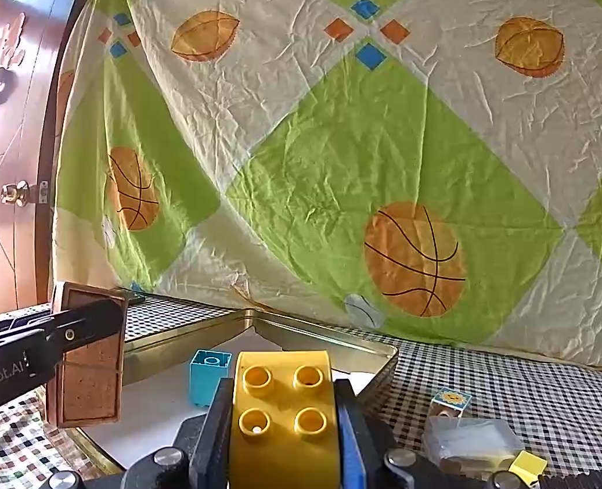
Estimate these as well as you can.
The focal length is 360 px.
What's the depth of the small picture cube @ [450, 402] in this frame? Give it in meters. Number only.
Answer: 0.270
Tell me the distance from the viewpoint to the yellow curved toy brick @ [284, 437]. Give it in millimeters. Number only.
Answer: 88
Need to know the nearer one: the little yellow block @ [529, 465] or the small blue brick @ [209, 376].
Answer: little yellow block
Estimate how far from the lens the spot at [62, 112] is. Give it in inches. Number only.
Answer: 25.6
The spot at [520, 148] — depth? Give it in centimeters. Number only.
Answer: 44.3
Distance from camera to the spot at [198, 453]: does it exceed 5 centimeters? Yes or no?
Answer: Yes
